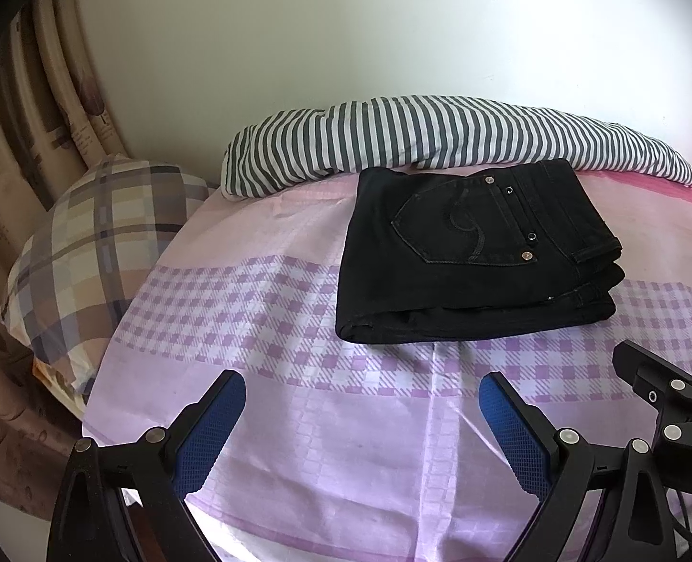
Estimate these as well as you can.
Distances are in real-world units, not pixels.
dist the point at (200, 159) to the point at (509, 84)	72.7 cm
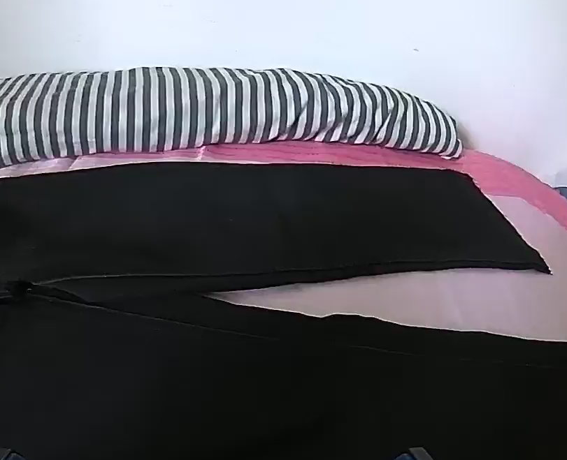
dist the point at (80, 104) to the point at (359, 9)	40.7 cm
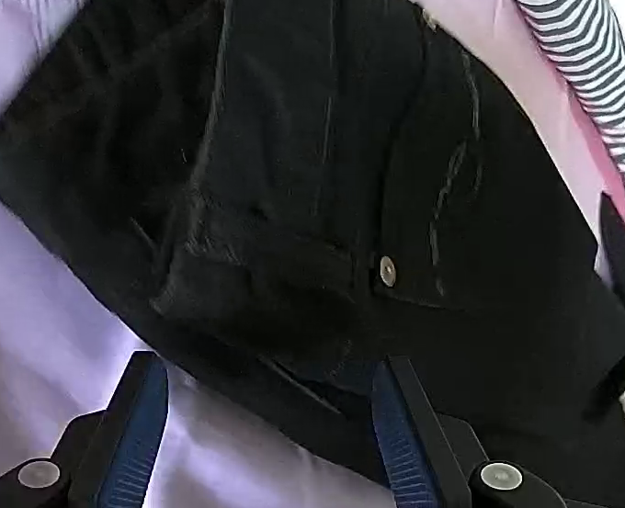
dist the point at (177, 31) to the point at (16, 487)	14.2 cm
